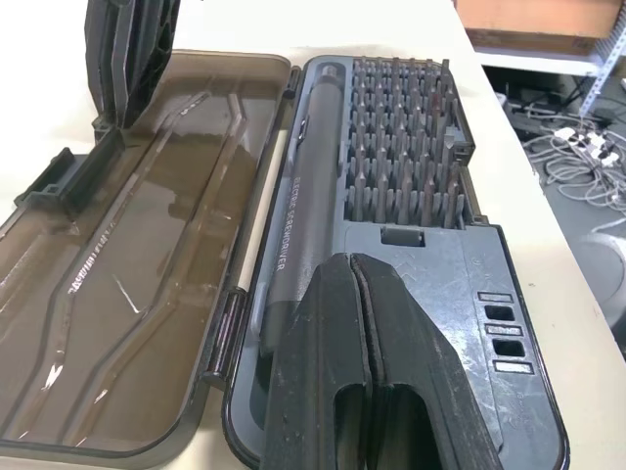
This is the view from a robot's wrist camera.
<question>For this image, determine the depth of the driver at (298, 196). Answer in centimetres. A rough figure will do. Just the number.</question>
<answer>13</answer>
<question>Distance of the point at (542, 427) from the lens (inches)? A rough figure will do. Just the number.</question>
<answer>3</answer>
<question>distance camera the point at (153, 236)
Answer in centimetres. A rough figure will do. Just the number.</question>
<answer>14</answer>
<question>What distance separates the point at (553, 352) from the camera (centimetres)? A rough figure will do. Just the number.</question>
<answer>12</answer>
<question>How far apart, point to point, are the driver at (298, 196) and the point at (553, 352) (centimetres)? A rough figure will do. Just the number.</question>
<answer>9</answer>
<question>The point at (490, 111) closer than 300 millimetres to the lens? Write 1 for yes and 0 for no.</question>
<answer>1</answer>
